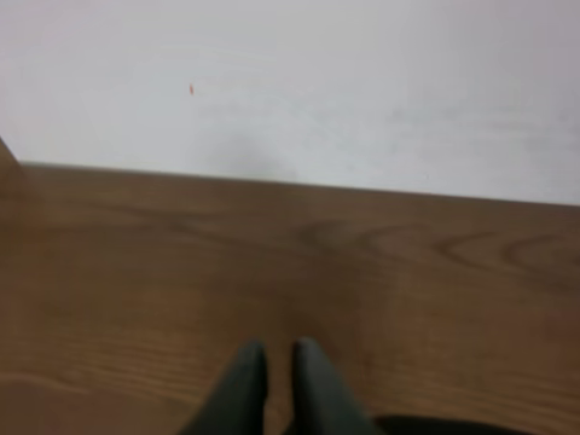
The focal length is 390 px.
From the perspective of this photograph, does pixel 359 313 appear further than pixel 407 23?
Yes

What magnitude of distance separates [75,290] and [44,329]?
0.060 meters

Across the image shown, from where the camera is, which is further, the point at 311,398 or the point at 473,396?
the point at 473,396

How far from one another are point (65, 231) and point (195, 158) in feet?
0.751

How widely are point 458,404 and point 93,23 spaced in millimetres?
630

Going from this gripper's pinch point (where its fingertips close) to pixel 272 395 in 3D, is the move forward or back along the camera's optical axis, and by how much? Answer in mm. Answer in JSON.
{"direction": "forward", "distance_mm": 350}

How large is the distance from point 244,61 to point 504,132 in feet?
1.190

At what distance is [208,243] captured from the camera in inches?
22.80

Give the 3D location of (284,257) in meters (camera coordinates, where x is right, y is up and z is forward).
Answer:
(-0.008, -0.058, 0.564)

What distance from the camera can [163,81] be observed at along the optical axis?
0.537 meters

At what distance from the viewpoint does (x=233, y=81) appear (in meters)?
0.526

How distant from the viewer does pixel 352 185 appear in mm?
650

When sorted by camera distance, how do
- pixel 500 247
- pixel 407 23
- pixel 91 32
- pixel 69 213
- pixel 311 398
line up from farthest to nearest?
pixel 69 213 → pixel 500 247 → pixel 91 32 → pixel 407 23 → pixel 311 398

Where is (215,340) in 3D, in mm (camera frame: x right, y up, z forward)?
(-93, -153, 486)

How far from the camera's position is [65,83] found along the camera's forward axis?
556mm

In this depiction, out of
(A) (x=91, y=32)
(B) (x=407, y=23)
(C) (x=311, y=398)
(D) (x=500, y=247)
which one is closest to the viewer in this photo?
(C) (x=311, y=398)

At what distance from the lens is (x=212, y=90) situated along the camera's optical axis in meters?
0.539

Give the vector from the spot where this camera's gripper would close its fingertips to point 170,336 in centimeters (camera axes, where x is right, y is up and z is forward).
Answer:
(-14.7, -11.6, 39.4)

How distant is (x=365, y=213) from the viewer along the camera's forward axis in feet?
2.022

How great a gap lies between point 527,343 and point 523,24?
1.221 ft

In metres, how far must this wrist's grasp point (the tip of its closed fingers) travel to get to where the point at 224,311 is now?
0.433

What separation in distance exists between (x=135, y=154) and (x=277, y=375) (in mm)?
425

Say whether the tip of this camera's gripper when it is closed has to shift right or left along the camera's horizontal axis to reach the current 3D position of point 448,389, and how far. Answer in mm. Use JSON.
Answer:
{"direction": "right", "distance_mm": 185}

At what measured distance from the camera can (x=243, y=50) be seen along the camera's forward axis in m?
0.490

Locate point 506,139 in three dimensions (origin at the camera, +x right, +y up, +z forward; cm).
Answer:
(30.0, 10.8, 54.8)

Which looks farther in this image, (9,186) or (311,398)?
(9,186)

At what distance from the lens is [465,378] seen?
1.507 feet
